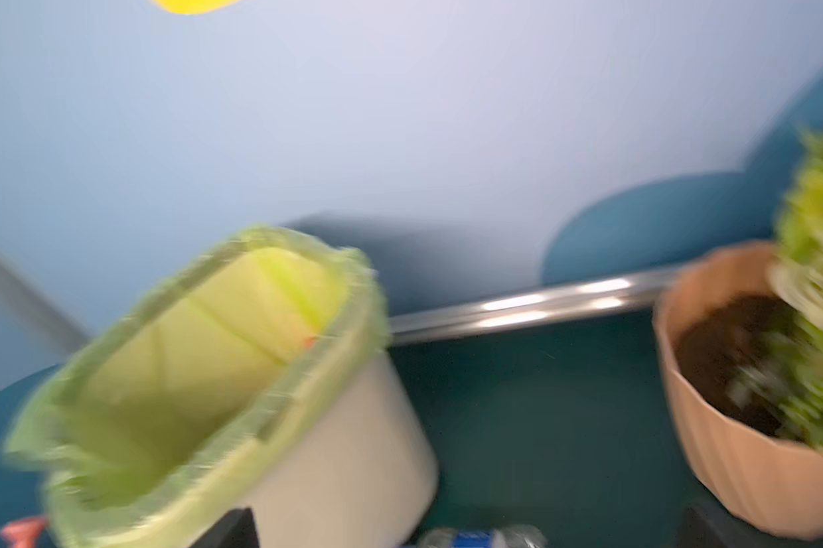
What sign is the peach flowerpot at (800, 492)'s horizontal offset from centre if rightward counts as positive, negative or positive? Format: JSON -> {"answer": "positive"}
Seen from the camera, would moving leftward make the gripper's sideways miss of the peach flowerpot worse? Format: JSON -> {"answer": "yes"}
